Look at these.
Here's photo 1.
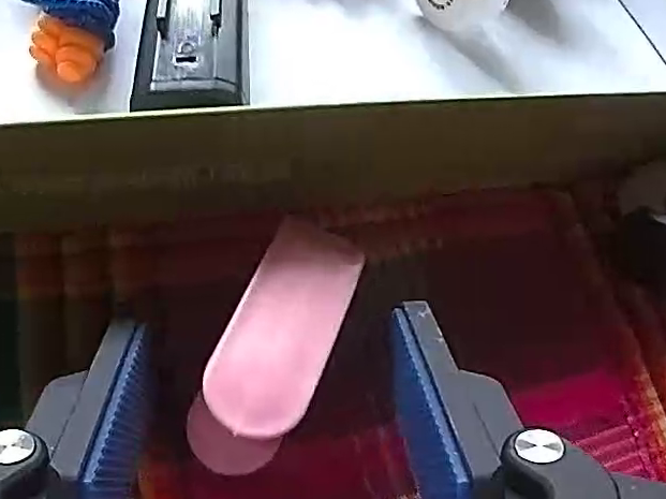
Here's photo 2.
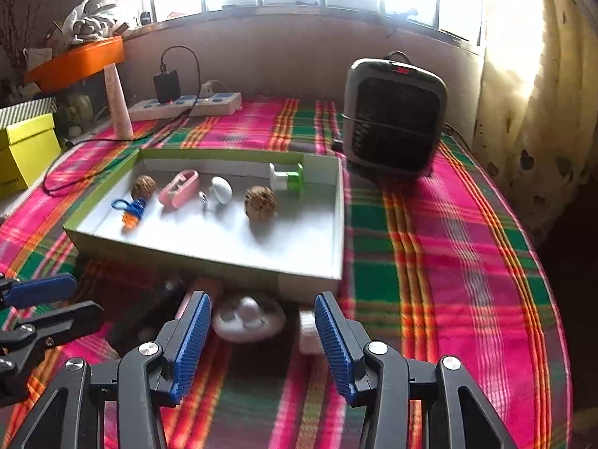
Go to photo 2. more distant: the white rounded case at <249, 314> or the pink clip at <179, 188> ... The pink clip
